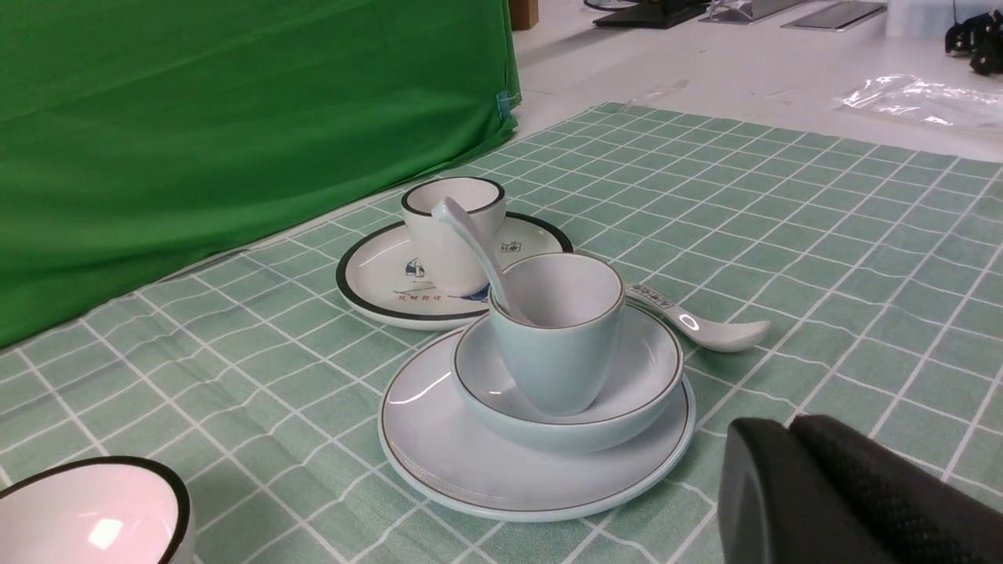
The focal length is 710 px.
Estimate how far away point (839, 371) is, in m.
0.444
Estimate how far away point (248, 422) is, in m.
0.439
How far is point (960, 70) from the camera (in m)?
1.001
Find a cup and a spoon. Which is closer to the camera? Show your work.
Cup: pixel (566, 287), depth ~ 40.9 cm
Spoon: pixel (725, 338), depth ~ 45.7 cm
Depths: 40.9 < 45.7
Closer: cup
